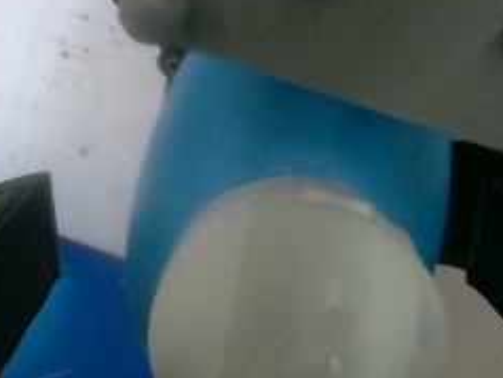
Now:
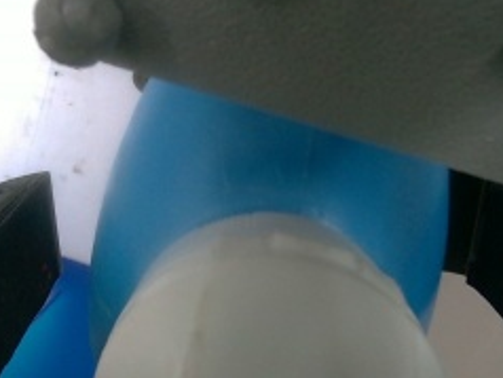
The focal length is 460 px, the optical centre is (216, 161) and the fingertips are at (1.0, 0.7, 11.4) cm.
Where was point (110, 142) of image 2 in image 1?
[118, 125]
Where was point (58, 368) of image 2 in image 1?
[62, 348]
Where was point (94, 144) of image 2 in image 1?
[101, 127]
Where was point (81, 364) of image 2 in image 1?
[81, 345]
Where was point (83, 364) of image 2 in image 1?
[83, 344]
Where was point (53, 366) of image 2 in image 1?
[59, 342]
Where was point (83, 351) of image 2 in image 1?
[82, 335]
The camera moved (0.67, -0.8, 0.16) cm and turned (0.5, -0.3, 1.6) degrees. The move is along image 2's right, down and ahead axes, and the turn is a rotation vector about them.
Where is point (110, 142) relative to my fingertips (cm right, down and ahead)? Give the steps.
In image 1: (118, 125)
Lens distortion: small, but the shift is too small to rely on once the turn is undone
Depth ≈ 35.9 cm
Right of the camera = (x - centre x) × depth / focal length = (110 - 216) × 35.9 / 460 = -8.3 cm
Down from the camera = (y - centre y) × depth / focal length = (142 - 161) × 35.9 / 460 = -1.5 cm
From the fingertips = (right, down, depth) - fingertips = (-8.3, -1.5, 35.9) - (1.0, 0.7, 11.4) = (-9.3, -2.2, 24.5) cm
Is that point where the fingertips would close? no
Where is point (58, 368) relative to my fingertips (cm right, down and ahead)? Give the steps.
In image 1: (62, 348)
Lens distortion: small, but the shift is too small to rely on once the turn is undone
Depth ≈ 26.3 cm
Right of the camera ≈ -9.1 cm
Down from the camera ≈ 12.0 cm
From the fingertips = (right, down, depth) - fingertips = (-9.1, 12.0, 26.3) - (1.0, 0.7, 11.4) = (-10.1, 11.3, 14.9) cm
Is that point where the fingertips would close? no
